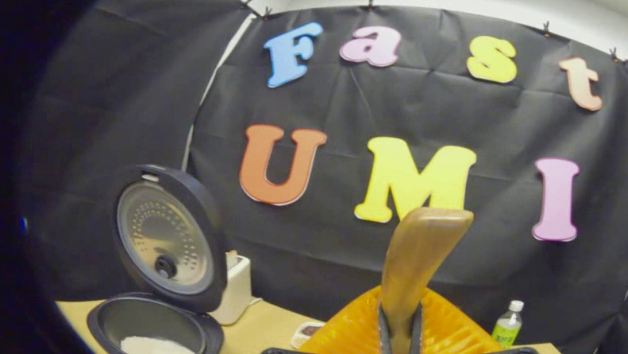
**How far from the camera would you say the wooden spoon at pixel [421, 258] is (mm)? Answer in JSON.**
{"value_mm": 84}

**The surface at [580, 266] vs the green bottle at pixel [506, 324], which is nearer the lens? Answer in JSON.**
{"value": "green bottle at pixel [506, 324]"}

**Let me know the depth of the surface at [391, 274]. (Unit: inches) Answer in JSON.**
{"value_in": 3.6}

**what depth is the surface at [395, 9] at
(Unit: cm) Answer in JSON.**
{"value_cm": 87.4}

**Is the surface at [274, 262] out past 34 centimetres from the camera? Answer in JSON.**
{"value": true}

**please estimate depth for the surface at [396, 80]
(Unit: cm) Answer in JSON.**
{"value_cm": 82.3}

